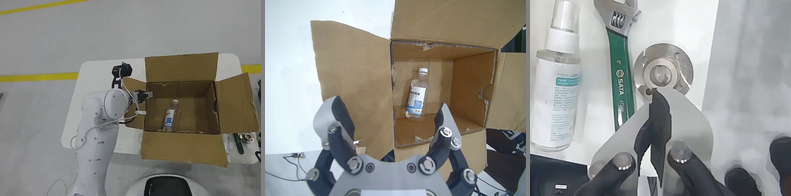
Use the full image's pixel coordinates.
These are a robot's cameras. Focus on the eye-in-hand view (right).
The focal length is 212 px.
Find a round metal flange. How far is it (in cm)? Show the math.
Position in the image: (662, 74)
Endpoints: (633, 71), (692, 67)
Size in pixels = √((692 − 633)² + (71 − 67)²) = 59 px
True size ≈ 5.6 cm
Depth = focal length × true size / size in pixels = 212 × 5.6 / 59 = 20.1 cm
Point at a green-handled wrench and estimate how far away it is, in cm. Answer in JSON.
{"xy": [619, 56], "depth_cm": 19.9}
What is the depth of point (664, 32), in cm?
19.3
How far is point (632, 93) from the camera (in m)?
0.210
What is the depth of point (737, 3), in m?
0.710
